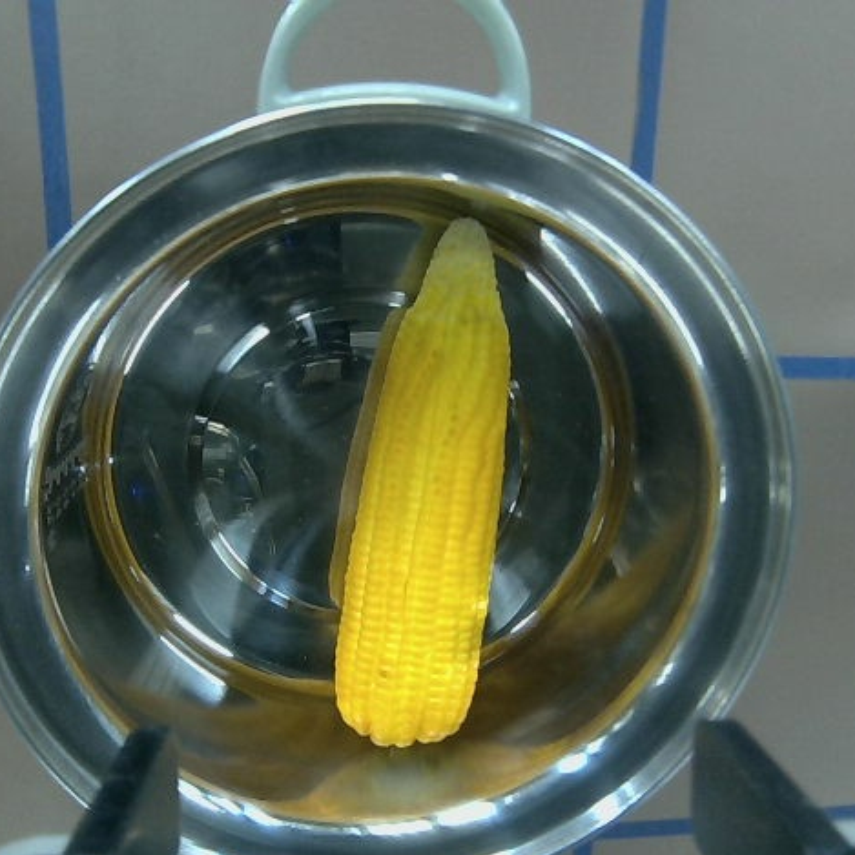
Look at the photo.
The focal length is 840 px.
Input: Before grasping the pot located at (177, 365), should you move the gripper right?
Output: no
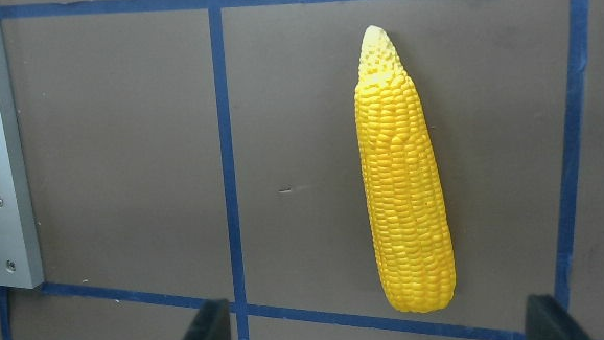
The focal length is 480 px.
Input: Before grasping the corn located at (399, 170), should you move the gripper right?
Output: yes
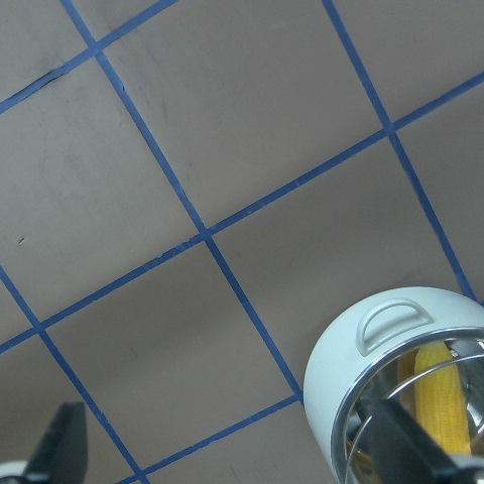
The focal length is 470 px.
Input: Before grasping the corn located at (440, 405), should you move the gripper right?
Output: yes
